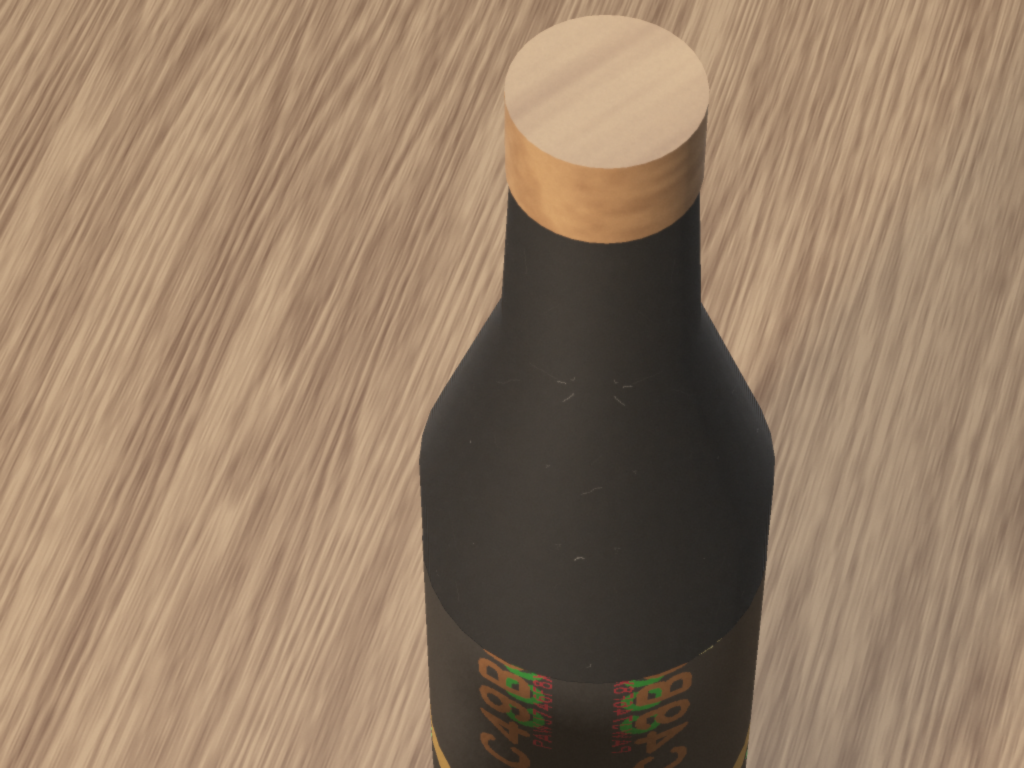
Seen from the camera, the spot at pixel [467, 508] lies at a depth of 55 centimetres.
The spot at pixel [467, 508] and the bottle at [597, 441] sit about 3 centimetres from each other.
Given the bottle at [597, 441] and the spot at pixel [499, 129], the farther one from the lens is the spot at pixel [499, 129].
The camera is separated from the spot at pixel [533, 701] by 57 centimetres.
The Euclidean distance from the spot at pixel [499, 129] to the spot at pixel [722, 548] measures 26 centimetres.
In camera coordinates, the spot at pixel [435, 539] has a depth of 56 centimetres.
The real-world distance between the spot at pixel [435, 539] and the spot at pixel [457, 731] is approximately 5 centimetres.
